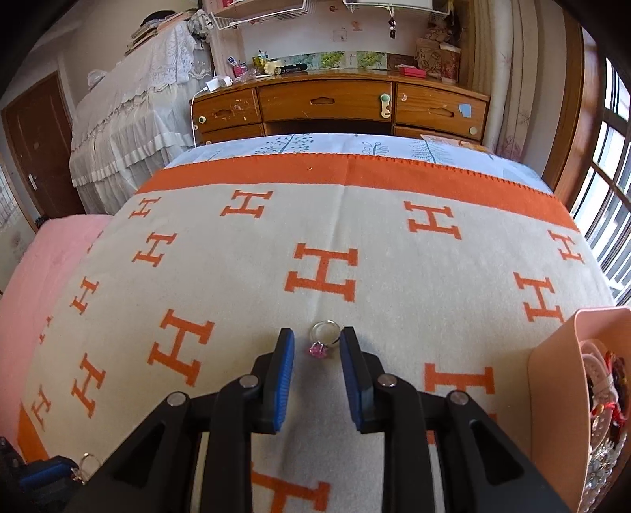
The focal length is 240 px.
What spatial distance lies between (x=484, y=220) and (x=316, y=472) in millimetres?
233

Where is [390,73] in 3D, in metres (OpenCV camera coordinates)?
(0.274, -0.730, 0.635)

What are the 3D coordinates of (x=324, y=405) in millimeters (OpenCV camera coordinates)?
(4, 67, 107)

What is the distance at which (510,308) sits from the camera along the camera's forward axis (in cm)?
12.5

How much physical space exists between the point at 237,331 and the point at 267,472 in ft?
0.28

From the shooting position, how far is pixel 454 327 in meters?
0.12

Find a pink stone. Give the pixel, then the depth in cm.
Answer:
[318, 350], 12.4 cm

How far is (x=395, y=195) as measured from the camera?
0.21 m

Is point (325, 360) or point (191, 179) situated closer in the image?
point (325, 360)

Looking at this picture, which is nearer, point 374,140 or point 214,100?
point 374,140

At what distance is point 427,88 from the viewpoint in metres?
0.55

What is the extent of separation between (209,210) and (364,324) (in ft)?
0.62

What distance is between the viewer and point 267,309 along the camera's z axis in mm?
147

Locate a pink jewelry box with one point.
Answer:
(560, 375)

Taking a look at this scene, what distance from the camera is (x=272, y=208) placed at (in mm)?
213

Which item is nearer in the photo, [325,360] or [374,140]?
[325,360]

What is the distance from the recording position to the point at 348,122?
753mm

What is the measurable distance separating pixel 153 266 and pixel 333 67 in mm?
1337

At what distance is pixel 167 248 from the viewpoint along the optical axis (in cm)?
19.7
